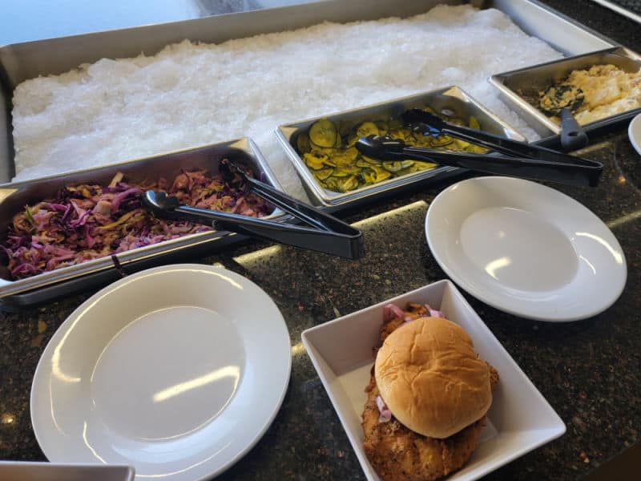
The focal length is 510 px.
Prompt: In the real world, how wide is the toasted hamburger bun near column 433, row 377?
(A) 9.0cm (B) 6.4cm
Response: (A)

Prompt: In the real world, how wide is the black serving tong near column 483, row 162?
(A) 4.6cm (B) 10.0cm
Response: (A)

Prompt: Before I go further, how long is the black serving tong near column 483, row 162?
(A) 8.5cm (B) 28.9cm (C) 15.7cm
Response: (B)

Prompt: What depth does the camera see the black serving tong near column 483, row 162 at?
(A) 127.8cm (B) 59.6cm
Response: (B)

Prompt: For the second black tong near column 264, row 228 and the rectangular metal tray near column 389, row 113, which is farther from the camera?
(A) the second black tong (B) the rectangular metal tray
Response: (B)

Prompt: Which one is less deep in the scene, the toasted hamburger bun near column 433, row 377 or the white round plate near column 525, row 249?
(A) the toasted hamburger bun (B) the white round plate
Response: (A)

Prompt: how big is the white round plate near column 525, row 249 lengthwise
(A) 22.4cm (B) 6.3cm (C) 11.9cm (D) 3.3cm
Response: (A)

